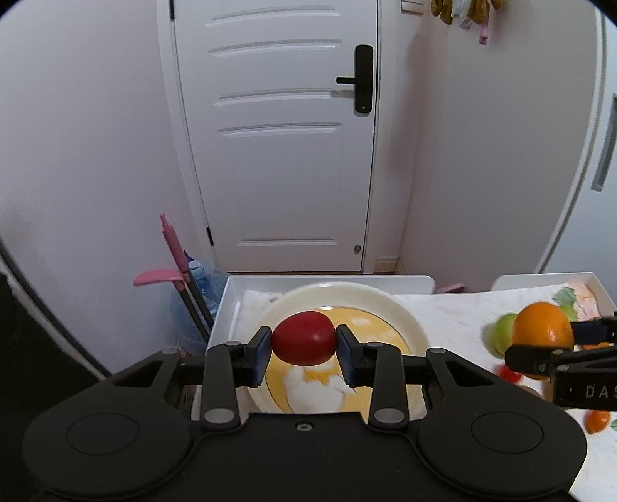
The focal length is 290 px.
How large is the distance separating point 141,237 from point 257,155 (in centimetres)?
55.7

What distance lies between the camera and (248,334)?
302 millimetres

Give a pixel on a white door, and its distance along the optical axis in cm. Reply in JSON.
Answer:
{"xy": [285, 154], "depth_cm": 109.6}

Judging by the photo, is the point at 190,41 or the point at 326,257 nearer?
the point at 190,41

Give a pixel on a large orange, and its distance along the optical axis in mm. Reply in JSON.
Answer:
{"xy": [542, 326], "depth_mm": 138}

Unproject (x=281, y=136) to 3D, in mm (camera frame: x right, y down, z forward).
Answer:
(-89, -516, 1049)

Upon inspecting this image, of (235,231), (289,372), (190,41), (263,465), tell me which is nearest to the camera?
(263,465)

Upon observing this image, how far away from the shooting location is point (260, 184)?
118.7 cm

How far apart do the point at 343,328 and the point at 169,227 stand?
37.3cm

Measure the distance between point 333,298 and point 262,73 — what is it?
941 mm

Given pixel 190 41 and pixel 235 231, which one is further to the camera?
pixel 235 231

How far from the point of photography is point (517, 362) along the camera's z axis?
5.50 inches

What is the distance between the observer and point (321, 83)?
2.969 ft

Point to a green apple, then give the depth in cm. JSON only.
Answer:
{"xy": [503, 334], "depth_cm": 27.8}

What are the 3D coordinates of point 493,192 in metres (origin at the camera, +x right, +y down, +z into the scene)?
(0.465, -0.186, 0.583)

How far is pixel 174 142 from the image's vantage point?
1031 millimetres

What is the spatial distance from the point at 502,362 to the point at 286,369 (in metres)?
0.268

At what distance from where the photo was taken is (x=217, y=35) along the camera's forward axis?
30.12 inches

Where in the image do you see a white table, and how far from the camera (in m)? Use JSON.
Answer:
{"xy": [455, 309], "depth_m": 0.352}

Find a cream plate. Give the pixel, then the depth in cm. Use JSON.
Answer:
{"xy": [401, 315], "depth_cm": 32.2}

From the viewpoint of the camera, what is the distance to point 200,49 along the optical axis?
2.612 ft

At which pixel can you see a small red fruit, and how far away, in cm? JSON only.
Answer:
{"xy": [303, 338], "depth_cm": 13.7}

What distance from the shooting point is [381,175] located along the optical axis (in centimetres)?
114.6
